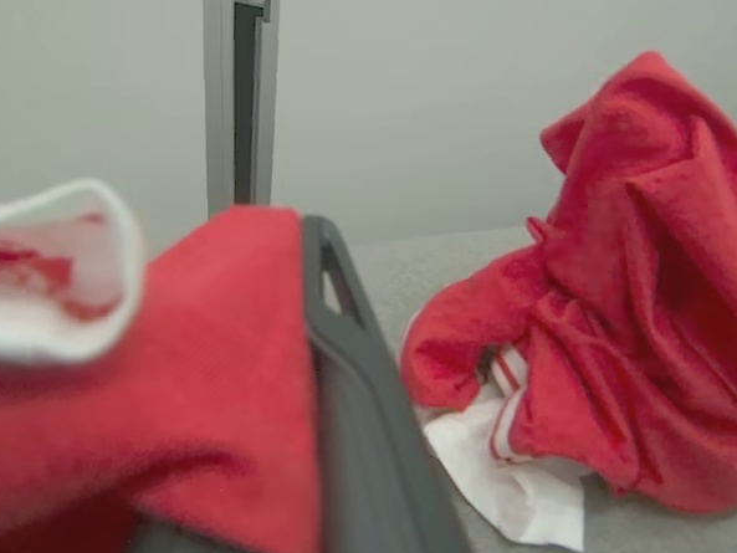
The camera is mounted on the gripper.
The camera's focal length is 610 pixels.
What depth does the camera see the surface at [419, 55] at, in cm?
67.5 cm
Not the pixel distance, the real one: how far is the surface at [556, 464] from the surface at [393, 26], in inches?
20.4 in
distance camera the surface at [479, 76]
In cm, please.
72.2 cm
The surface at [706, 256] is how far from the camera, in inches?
8.6 in
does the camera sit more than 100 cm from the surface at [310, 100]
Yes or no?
no
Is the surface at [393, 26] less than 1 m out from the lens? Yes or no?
yes
